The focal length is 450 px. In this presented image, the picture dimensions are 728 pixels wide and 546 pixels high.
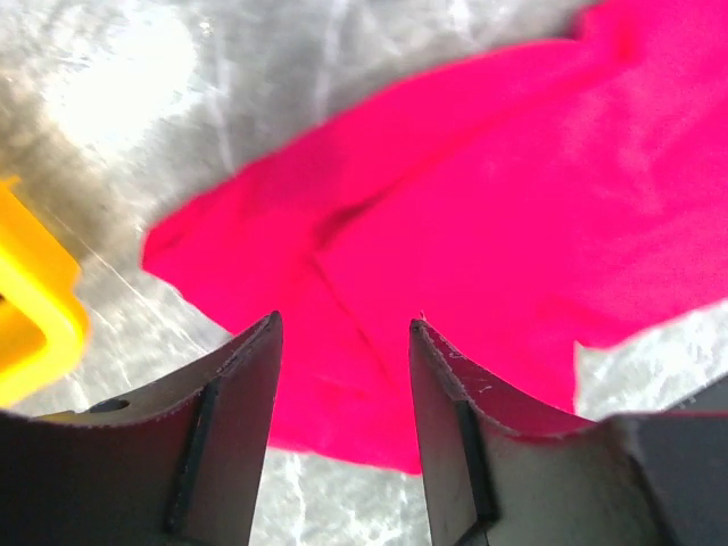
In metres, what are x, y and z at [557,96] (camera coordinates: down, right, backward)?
(-0.089, 0.097, -0.220)

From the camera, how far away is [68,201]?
19.8cm

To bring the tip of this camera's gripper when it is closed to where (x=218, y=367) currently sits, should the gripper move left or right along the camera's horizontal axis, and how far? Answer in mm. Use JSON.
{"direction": "left", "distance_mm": 26}

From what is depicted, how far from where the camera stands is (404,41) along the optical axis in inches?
8.15

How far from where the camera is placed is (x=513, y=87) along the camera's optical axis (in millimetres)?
214

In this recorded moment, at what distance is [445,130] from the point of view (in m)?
0.216

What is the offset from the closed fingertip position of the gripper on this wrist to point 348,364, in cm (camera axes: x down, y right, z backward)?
(3.3, -0.2, -10.4)

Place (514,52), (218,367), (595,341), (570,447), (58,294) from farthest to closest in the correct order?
(595,341) > (514,52) > (58,294) > (218,367) > (570,447)

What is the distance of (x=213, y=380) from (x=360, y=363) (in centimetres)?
17.1

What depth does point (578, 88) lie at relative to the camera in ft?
0.726

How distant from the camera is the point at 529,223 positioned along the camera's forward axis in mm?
256

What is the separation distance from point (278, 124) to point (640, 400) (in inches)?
14.81

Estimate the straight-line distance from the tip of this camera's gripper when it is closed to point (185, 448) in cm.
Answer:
8.1

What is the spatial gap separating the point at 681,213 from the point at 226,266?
297 mm

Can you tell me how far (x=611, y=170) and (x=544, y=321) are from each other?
103 millimetres

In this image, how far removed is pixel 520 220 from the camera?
25.2cm

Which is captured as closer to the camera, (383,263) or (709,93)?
(383,263)

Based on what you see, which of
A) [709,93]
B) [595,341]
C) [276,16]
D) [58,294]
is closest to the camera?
[58,294]

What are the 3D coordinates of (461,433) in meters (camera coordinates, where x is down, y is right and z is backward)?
(0.026, 0.016, -0.072)

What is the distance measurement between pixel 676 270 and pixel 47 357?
14.99 inches

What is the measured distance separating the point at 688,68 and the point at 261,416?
0.957 ft

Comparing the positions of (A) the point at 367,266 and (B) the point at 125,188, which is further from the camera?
(A) the point at 367,266

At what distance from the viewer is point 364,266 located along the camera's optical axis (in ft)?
0.762

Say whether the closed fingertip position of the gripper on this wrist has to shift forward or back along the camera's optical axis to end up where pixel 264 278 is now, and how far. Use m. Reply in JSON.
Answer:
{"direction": "forward", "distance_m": 0.074}

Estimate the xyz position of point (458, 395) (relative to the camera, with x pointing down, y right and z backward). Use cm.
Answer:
(2.3, 1.8, -8.4)

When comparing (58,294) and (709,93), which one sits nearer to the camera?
(58,294)

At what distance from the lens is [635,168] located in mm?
266
